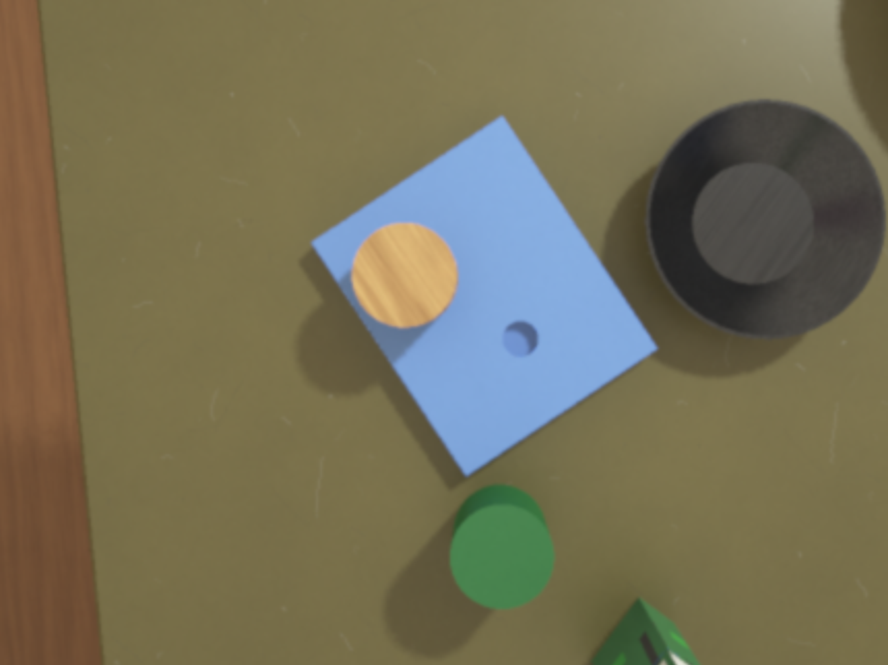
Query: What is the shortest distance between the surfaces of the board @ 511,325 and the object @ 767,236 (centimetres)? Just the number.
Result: 1.8
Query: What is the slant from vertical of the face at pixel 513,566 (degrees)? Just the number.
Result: 90
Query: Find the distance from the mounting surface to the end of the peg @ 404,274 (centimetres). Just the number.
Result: 2.8
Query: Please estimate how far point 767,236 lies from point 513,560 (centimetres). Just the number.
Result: 14.6
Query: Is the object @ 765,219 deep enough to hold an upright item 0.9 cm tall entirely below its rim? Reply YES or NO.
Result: YES
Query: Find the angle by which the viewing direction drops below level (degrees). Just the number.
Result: 88
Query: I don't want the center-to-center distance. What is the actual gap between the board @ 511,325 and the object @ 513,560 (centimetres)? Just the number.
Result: 0.7
